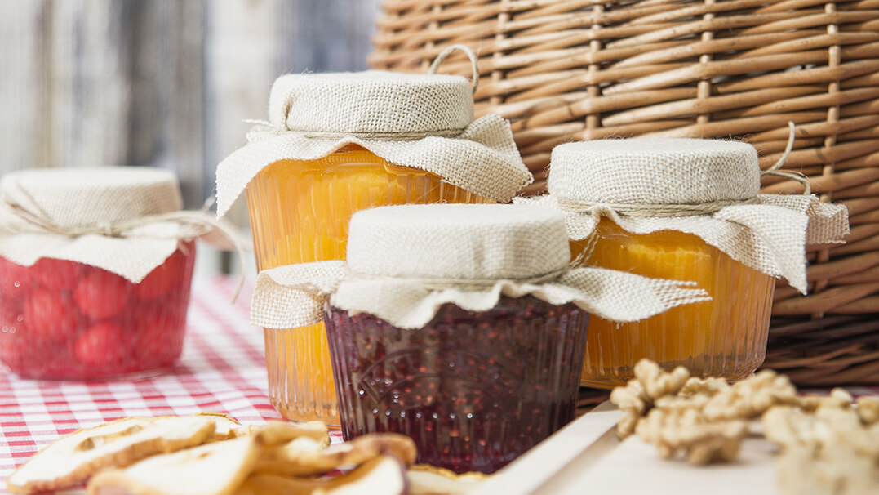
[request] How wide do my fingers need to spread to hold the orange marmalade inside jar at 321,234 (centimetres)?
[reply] 9.7 cm
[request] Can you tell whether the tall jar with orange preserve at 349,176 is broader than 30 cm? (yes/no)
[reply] No
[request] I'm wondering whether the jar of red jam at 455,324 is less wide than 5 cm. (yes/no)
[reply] No
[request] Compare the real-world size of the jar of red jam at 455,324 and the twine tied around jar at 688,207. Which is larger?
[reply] The jar of red jam
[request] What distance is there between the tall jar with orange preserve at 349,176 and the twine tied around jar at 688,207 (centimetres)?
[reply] 13.5 cm
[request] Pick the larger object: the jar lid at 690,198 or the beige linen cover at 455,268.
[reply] The beige linen cover
